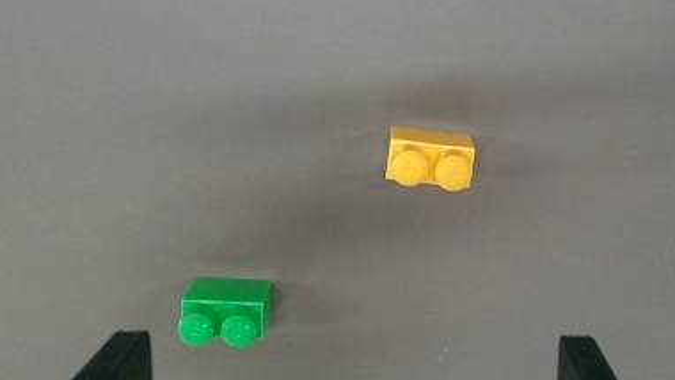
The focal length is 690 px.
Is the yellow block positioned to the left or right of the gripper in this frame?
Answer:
Right.
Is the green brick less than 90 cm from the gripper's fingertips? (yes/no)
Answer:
Yes.
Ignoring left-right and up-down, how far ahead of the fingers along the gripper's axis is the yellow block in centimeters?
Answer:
32.6 cm.
